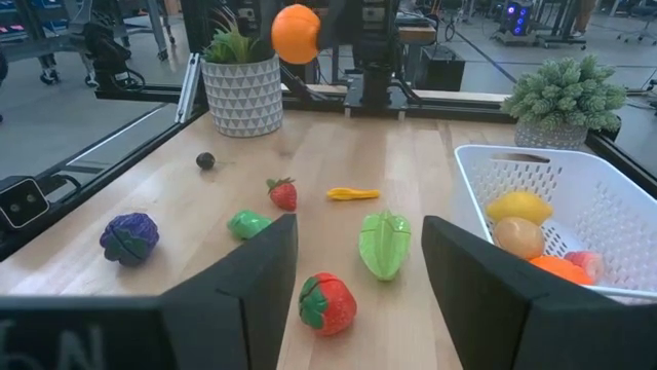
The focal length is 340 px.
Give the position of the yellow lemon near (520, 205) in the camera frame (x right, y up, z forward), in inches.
(8.0, -0.9, 13.7)
